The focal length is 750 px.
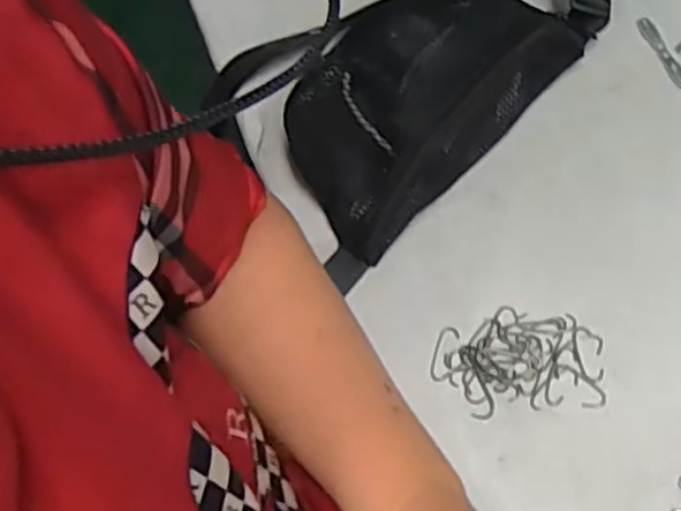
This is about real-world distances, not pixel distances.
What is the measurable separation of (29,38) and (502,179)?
1.108ft

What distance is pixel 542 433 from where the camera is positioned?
1.358 feet

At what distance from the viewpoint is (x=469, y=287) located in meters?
0.459

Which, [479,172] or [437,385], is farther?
[479,172]

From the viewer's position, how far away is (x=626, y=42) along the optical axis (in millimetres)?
524

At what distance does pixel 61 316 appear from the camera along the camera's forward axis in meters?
0.217

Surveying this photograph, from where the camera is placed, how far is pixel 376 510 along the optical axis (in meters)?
0.303

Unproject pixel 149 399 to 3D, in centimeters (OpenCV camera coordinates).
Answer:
(-5.4, 4.2, 23.0)

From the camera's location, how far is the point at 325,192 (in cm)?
48.3

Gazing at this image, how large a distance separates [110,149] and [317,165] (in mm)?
264

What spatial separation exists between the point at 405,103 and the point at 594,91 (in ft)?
0.502

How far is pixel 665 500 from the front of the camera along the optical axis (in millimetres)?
386

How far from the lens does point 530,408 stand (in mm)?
420

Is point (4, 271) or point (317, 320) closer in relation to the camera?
point (4, 271)

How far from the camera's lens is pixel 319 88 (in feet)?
1.538

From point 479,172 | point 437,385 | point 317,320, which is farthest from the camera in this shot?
point 479,172

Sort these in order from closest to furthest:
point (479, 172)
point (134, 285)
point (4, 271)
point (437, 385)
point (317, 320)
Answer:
point (4, 271) → point (134, 285) → point (317, 320) → point (437, 385) → point (479, 172)

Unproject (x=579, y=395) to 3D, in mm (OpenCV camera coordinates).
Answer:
(138, 81, 419)

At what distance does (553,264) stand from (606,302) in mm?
40

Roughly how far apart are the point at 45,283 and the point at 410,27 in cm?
31.4

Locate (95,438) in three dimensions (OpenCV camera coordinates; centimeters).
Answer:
(-6.6, 5.0, 21.8)
